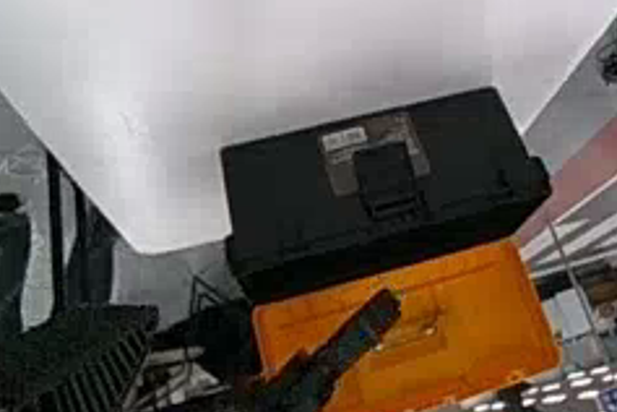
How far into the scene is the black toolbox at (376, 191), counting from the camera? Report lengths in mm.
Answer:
591 mm
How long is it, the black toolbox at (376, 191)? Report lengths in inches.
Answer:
12.7 in
